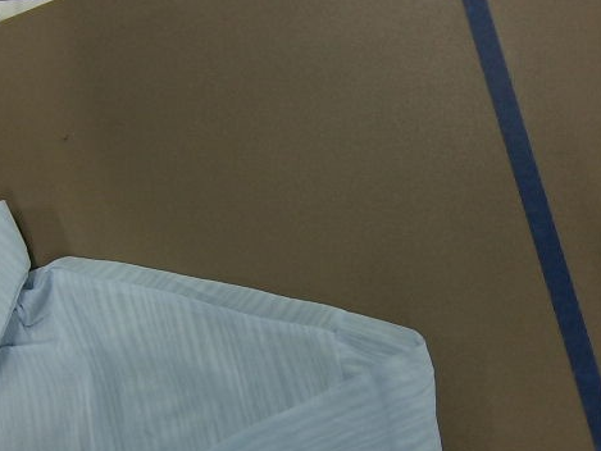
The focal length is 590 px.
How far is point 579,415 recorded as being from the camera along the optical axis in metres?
0.249

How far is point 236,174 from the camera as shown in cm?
29.1

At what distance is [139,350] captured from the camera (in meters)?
0.286

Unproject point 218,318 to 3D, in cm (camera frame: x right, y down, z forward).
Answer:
(-3.9, 4.5, 28.2)

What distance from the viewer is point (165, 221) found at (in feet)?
0.967

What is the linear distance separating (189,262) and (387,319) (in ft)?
0.327

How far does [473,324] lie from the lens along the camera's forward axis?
0.858 feet

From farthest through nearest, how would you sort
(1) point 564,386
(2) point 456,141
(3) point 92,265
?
1. (3) point 92,265
2. (2) point 456,141
3. (1) point 564,386

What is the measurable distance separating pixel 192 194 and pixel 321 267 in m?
0.074

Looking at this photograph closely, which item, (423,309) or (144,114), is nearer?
(423,309)

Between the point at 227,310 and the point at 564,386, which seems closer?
the point at 564,386

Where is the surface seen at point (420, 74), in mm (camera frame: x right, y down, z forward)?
(55, -70, 282)

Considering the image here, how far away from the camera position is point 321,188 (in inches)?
11.13

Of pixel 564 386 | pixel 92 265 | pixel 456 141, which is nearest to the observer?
pixel 564 386

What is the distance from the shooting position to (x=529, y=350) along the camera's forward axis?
10.09 inches

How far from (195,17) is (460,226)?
17.0 centimetres

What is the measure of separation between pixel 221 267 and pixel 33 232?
107mm

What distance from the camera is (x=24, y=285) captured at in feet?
0.974

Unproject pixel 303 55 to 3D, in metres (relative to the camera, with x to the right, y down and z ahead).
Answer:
(0.001, -0.083, 0.294)

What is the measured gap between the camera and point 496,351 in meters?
0.258

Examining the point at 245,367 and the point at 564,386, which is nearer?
the point at 564,386

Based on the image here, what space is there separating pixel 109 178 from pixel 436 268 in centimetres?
16.9

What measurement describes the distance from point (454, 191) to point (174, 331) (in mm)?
147
